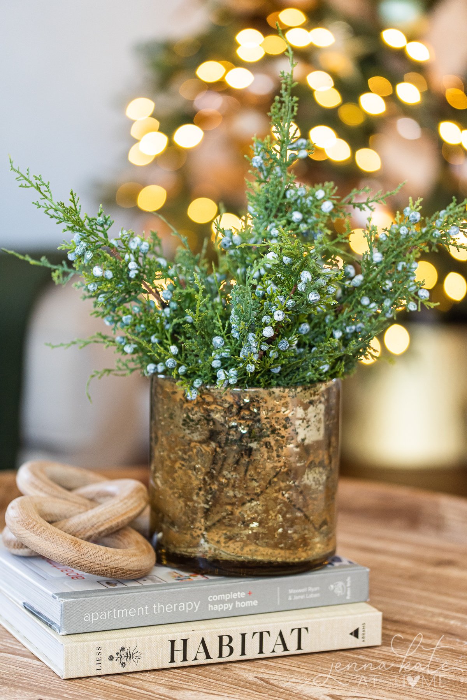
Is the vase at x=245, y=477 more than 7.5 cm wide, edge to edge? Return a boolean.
true
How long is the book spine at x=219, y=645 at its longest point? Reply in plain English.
From one end to the other, the book spine at x=219, y=645 is roughly 25.6 cm.
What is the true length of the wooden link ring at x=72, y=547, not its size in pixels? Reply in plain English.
The true length of the wooden link ring at x=72, y=547, not its pixel size, is 12.4 cm.
